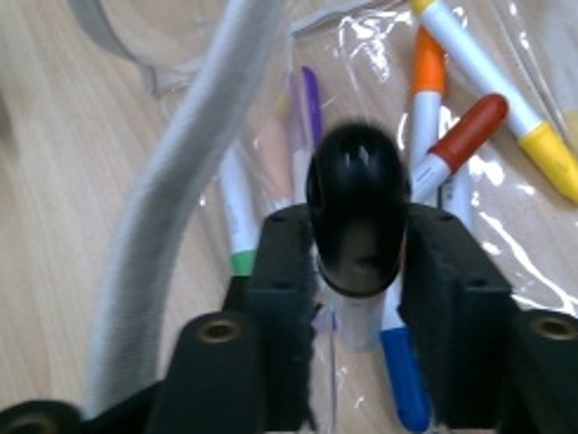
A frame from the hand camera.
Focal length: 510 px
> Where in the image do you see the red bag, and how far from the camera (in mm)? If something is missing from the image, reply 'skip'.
skip
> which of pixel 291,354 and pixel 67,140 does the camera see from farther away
pixel 67,140
